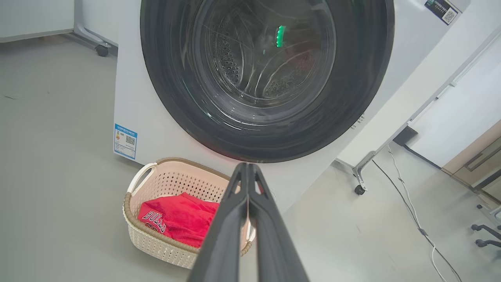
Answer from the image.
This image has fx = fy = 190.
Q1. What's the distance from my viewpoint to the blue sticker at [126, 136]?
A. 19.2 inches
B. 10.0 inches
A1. A.

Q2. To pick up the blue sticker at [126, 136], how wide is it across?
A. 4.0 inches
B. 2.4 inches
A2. B.

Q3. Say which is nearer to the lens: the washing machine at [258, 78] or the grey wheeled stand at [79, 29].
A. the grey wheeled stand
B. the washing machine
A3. B.

